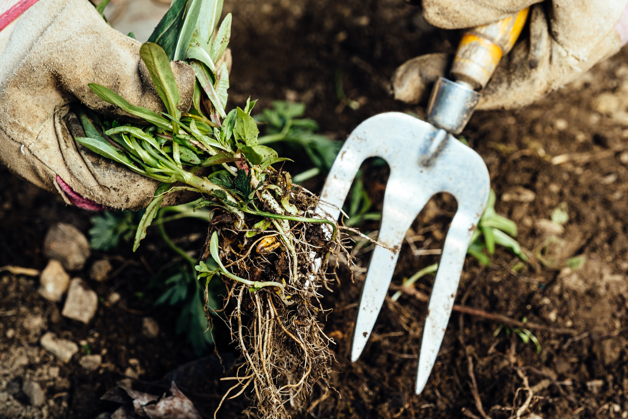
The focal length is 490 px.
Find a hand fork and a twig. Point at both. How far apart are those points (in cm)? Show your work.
Hand fork: pixel (421, 181), depth ~ 27.4 cm
Twig: pixel (485, 313), depth ~ 30.4 cm
Gap in the image plane ~ 9.3 cm
Depth gap = 30.4 - 27.4 = 3.0 cm
Straight-line distance = sqrt(gap in the image plane**2 + depth gap**2) = sqrt(9.3**2 + 3.0**2) = 9.8 cm
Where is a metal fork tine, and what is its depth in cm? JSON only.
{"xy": [383, 256], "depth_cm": 26.2}
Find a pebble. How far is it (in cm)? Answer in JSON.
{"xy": [66, 246], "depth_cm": 31.7}
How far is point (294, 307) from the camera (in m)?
0.244
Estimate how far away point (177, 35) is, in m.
0.244
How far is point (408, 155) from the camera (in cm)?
27.5
